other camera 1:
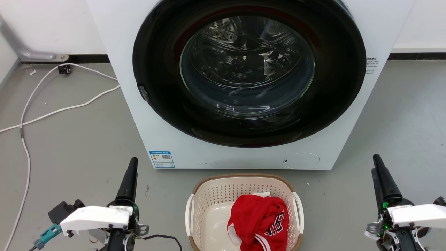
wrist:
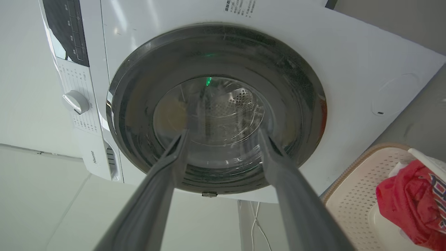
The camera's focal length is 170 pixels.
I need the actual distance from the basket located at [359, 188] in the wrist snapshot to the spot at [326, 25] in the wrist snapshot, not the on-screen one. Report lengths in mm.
409 millimeters

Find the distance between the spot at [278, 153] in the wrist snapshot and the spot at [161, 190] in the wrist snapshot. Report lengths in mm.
63 millimeters

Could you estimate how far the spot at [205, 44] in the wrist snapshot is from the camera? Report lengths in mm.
276 millimeters

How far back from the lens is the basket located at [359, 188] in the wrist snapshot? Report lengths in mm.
439 millimeters

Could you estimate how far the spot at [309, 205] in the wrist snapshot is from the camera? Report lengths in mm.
66 millimeters

